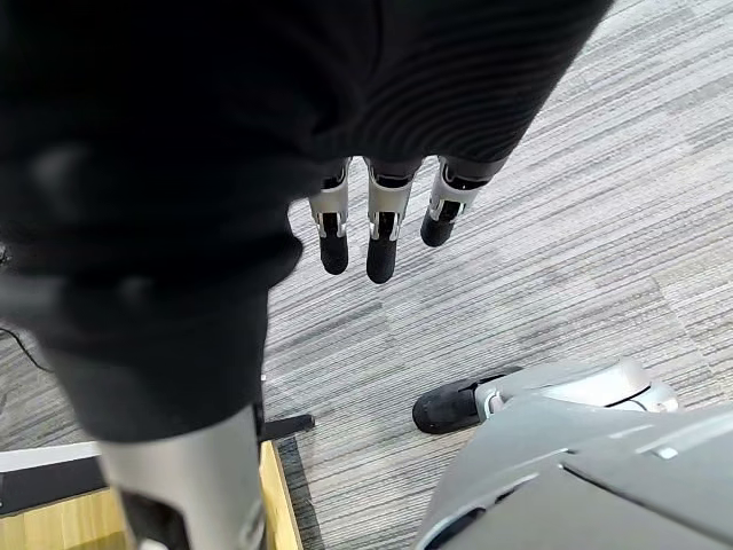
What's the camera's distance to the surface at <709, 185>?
47.8 centimetres, roughly.
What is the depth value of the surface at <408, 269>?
About 57.4 centimetres from the camera.
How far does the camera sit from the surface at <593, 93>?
About 54.8 centimetres.
